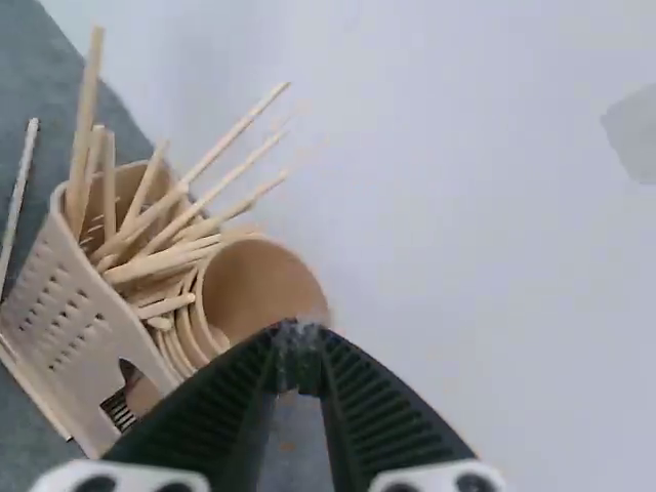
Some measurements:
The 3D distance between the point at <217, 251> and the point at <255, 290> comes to 5.5 cm.
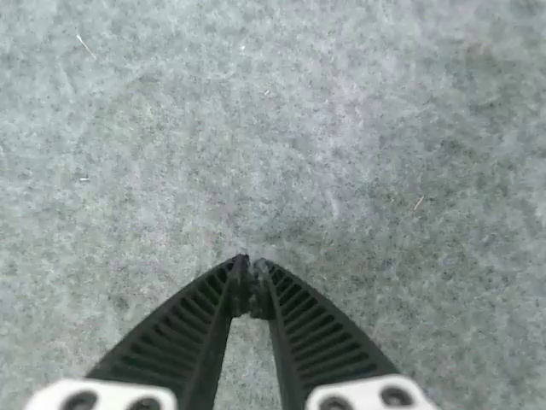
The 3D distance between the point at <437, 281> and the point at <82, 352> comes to 12.7 cm.
